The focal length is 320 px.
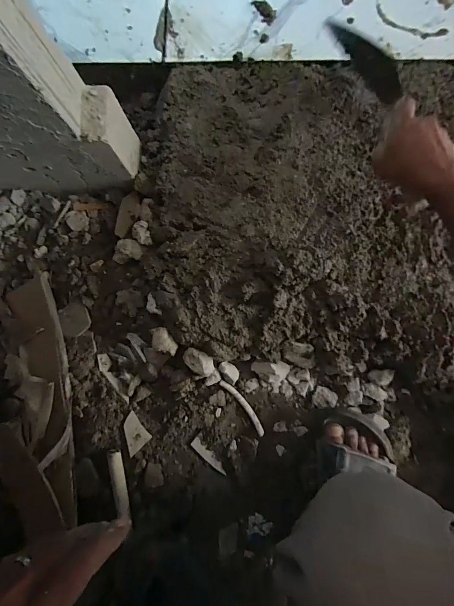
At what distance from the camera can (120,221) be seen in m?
0.556

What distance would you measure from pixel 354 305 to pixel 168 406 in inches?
13.40

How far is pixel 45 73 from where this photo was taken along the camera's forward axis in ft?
1.025

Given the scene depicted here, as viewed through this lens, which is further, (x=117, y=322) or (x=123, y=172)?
(x=117, y=322)

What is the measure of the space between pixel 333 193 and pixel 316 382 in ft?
1.022

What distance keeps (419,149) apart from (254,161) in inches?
9.05

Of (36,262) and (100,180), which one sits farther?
(36,262)

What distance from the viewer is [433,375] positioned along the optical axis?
51.0 cm

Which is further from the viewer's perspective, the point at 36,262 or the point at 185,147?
the point at 36,262

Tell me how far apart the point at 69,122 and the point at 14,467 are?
0.581 metres

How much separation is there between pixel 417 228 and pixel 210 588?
2.081 ft

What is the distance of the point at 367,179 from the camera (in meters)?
0.521

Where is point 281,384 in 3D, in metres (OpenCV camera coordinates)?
(0.089, 0.136, 0.561)

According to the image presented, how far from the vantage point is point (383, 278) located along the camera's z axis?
0.517 m

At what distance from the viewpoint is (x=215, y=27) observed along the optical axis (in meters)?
0.517

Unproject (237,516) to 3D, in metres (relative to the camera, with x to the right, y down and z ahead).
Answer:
(0.014, 0.348, 0.542)

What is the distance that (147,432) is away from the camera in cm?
54.2

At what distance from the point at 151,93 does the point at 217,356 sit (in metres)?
0.470

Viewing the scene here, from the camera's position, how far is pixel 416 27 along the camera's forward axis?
0.521m

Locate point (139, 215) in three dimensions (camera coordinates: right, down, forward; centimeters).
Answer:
(-15.7, -15.5, 54.9)

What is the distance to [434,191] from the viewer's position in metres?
0.357
